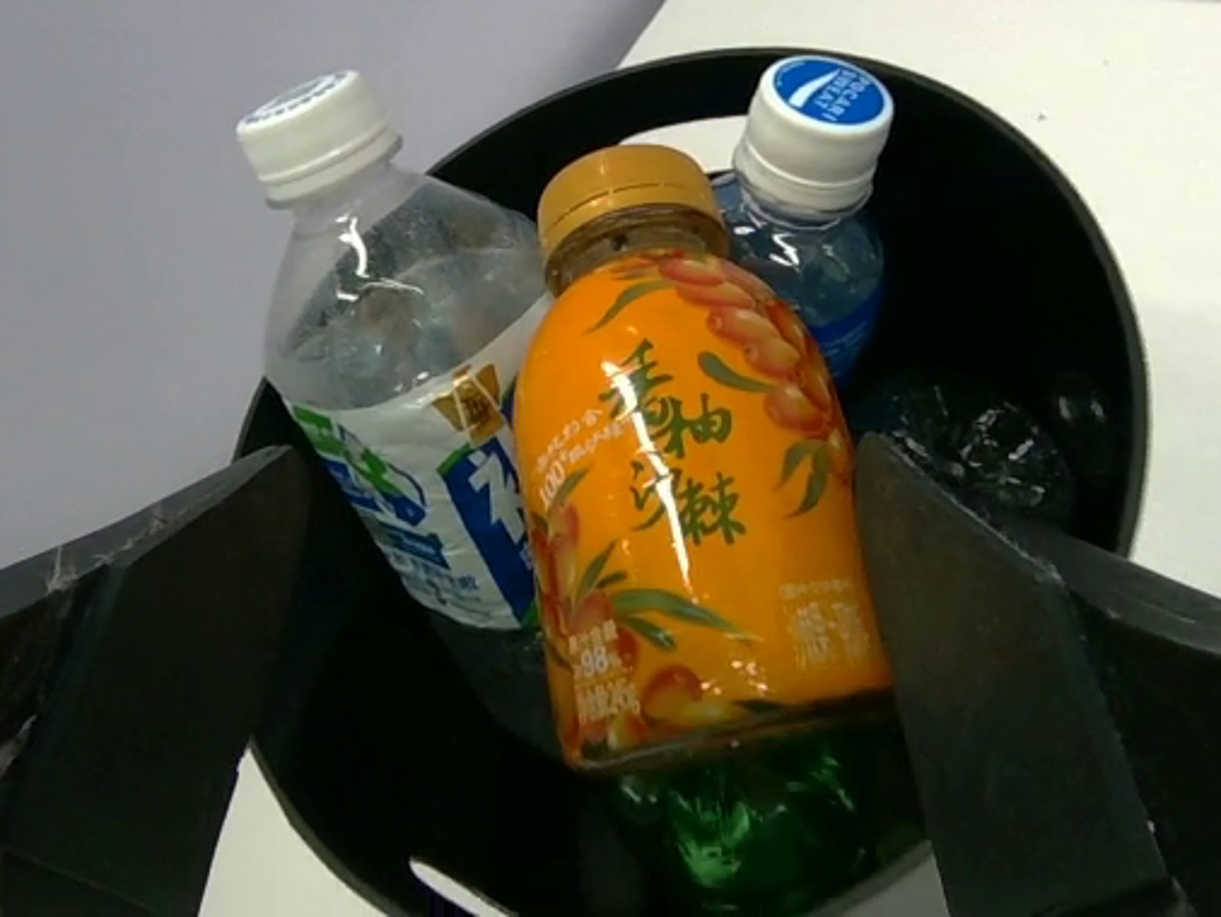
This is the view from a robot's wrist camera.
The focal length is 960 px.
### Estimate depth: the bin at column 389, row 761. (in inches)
Estimated at 8.2 in.

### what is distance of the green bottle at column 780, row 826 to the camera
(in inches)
It's roughly 6.3 in from the lens.

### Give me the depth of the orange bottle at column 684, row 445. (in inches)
Estimated at 6.0 in.

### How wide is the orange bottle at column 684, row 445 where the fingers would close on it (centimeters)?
roughly 5.6 cm

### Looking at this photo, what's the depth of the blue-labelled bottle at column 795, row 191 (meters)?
Its depth is about 0.207 m.

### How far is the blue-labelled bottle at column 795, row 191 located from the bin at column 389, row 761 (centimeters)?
I'd say 15.2 cm.

